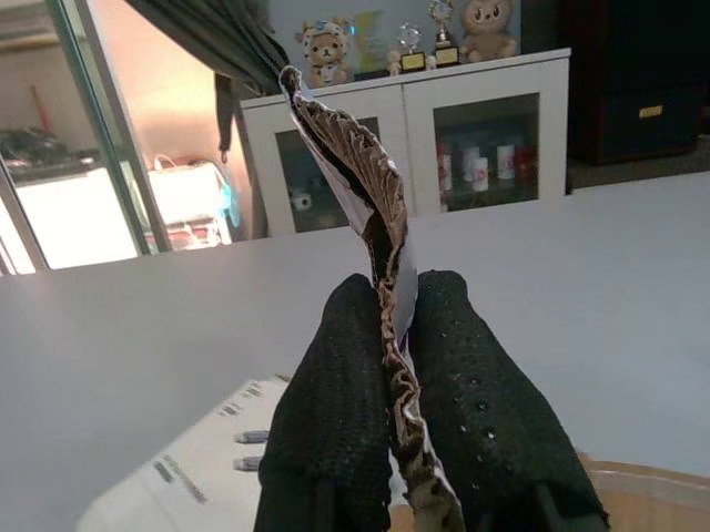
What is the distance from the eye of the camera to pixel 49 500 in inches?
9.15

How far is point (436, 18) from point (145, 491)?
1198mm

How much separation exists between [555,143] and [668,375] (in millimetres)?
822

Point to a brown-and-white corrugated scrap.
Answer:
(371, 222)

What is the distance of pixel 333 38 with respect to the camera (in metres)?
1.084

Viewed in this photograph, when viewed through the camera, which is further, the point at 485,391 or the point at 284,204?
the point at 284,204

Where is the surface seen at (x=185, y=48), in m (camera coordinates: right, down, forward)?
(-0.434, -0.554, 1.127)

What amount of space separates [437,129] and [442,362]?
0.964 metres

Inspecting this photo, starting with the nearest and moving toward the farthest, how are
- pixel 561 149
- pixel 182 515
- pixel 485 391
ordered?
pixel 485 391
pixel 182 515
pixel 561 149

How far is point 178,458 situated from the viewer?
0.217 meters

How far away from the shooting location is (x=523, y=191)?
3.337ft

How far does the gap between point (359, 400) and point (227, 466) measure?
6.63 inches

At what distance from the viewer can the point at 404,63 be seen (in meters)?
1.114

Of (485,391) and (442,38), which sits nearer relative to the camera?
(485,391)

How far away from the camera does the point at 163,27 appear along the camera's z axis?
1106mm

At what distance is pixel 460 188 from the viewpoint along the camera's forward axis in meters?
1.026

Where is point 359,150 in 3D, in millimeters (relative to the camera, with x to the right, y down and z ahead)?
(0, -23, 88)

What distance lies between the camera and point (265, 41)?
112.7 centimetres
